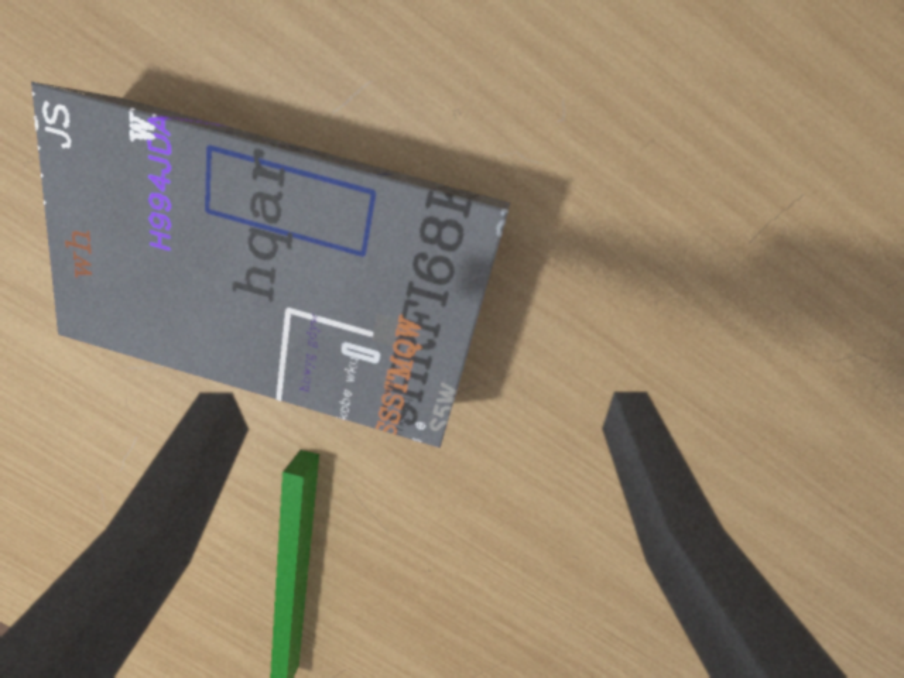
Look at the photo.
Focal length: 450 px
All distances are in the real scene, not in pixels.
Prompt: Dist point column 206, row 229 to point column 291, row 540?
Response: 15.9 cm

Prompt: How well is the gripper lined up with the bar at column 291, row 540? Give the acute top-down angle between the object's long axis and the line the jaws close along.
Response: 79 deg

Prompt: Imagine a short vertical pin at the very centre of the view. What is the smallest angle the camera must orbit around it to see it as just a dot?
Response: 22 deg

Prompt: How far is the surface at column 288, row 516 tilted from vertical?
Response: 90 deg

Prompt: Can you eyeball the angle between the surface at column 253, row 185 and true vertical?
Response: 90 deg

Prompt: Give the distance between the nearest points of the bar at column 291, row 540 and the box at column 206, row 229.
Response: 5.1 cm

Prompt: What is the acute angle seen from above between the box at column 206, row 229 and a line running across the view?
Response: 14 deg

